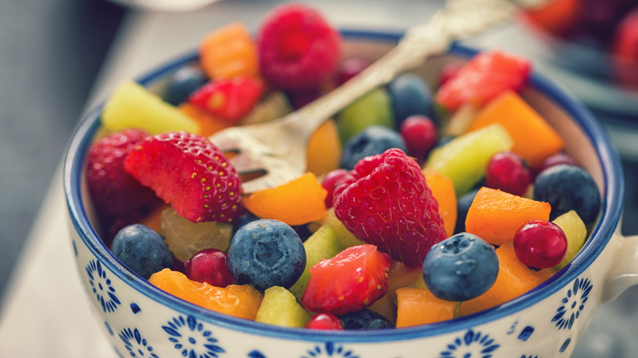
> Based on this photo, what's the distance between the raspberry at (x=390, y=206) and the green honeydew cube at (x=143, y=111)?
1) 3.6 centimetres
2) 7.4 centimetres
3) 1.8 centimetres
2
> How far off is pixel (x=119, y=190) from whoever took this picture?
1) 12.1 centimetres
2) 40.9 centimetres
3) 22.2 centimetres
3
> For the blueberry at (x=267, y=255) and the green honeydew cube at (x=143, y=111), whose distance to the camera is larger?
1) the blueberry
2) the green honeydew cube
2
> Which one is closer to the lens, pixel (x=295, y=100) or the yellow fruit piece at (x=210, y=294), in this image?
1) pixel (x=295, y=100)
2) the yellow fruit piece at (x=210, y=294)
2
> Find the depth of the cranberry at (x=540, y=243).
1) 18.9 centimetres
2) 30.9 centimetres
1
> Would you say the sliced strawberry at (x=188, y=176) or pixel (x=48, y=240) is farther from the camera?
1) pixel (x=48, y=240)
2) the sliced strawberry at (x=188, y=176)
1
> How far is the raspberry at (x=390, y=206) from me, looking through this camera?
1) 19.9 centimetres
2) 29.5 centimetres
1
> Distance between the yellow fruit piece at (x=210, y=294) and the sliced strawberry at (x=188, y=176) please
1) 5.6 centimetres
2) 3.0 centimetres
3) 10.6 centimetres
2
